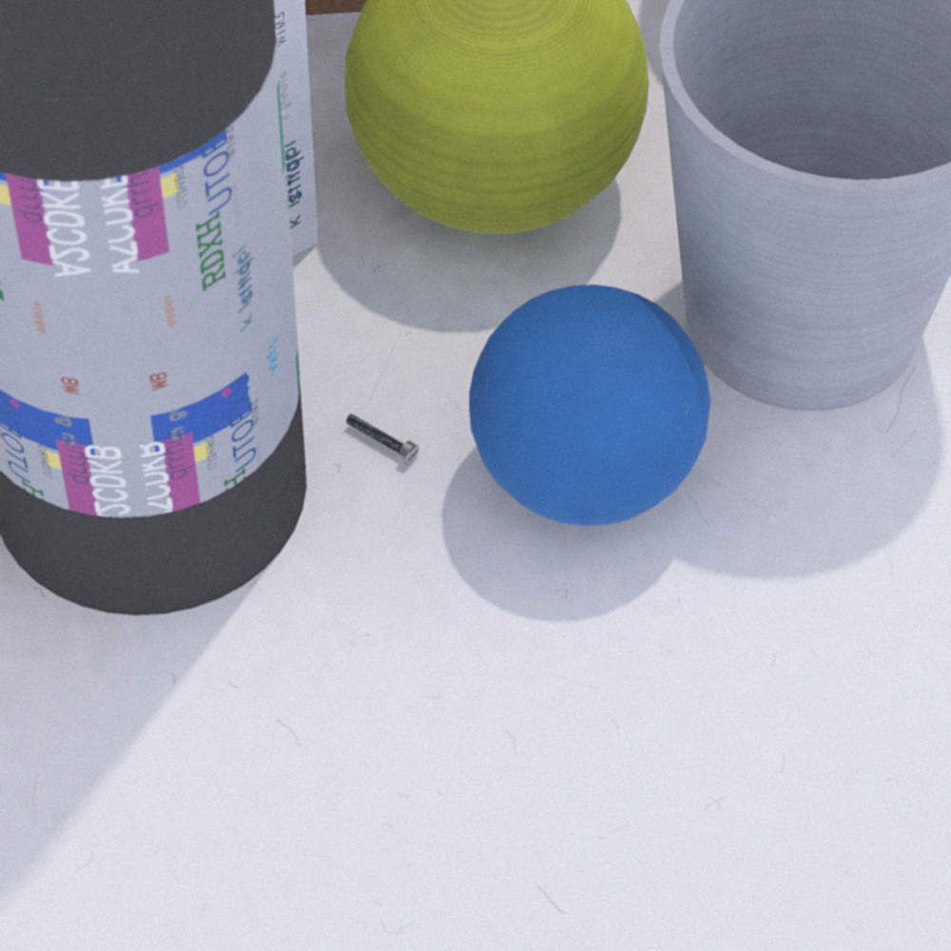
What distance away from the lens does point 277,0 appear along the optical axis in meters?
0.633

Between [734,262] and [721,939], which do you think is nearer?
[721,939]

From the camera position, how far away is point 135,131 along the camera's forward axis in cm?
51.3

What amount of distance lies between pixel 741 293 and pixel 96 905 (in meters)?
0.205

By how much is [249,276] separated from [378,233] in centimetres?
14.8

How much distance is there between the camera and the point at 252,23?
20.42 inches

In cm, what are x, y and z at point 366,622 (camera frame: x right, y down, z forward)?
(-2.5, 3.4, 64.1)

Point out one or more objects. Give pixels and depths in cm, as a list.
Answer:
- bolt (385, 439): 66.7 cm

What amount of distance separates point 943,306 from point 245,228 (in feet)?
0.720

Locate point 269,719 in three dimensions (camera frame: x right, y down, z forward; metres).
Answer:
(-0.047, 0.056, 0.625)

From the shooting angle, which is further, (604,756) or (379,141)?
(379,141)

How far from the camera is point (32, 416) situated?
0.585 m

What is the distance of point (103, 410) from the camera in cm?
57.7

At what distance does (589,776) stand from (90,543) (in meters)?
0.124

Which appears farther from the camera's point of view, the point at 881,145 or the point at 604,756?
the point at 881,145

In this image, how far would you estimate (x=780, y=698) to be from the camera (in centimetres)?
62.9

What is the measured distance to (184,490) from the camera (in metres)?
0.605

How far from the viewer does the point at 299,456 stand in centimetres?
64.2
